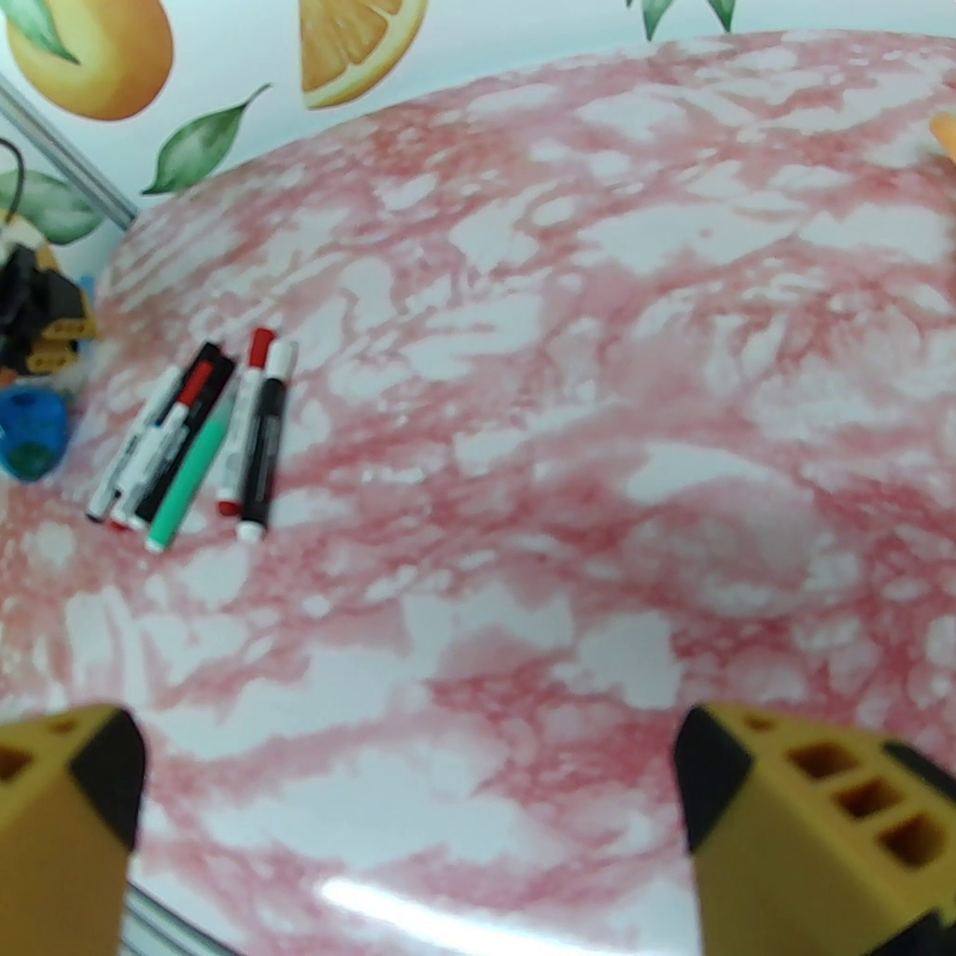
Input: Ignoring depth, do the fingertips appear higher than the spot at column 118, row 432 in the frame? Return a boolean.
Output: False.
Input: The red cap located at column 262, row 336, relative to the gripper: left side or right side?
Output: Left.
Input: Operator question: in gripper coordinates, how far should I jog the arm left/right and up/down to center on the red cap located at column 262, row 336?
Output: 4.2 in left, 1.6 in down.
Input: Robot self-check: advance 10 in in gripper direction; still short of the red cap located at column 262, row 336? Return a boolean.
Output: True
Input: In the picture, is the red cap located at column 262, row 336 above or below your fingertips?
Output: Above.
